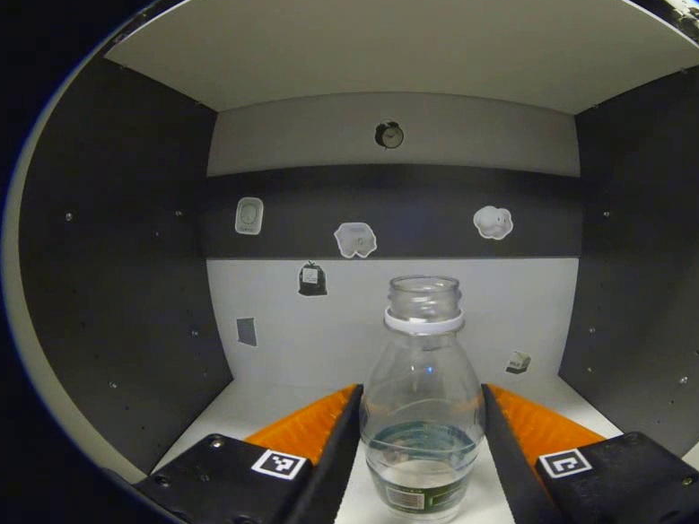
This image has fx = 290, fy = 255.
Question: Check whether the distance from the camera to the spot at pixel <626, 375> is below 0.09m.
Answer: no

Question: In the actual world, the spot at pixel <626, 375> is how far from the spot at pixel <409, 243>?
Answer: 0.286m

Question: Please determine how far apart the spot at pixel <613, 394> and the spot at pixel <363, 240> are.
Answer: 0.338m

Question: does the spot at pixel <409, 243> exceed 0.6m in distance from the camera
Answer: no

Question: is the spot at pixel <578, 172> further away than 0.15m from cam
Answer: yes

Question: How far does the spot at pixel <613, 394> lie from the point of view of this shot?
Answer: 0.170m

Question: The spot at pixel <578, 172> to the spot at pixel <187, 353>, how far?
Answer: 0.537m

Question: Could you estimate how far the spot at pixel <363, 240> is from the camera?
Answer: 0.309m

